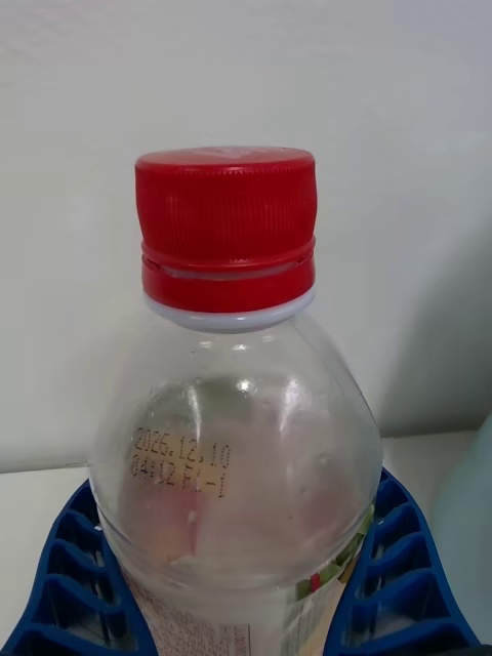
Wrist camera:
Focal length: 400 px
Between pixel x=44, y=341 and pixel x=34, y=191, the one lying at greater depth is pixel x=44, y=341.
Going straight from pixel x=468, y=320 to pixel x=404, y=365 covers 4.3 cm.
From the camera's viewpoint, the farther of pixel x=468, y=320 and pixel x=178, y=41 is pixel x=468, y=320.
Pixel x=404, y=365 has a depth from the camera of 23.9 cm.
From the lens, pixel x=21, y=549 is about 21.4 cm away.
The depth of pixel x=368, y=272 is 19.2 cm.
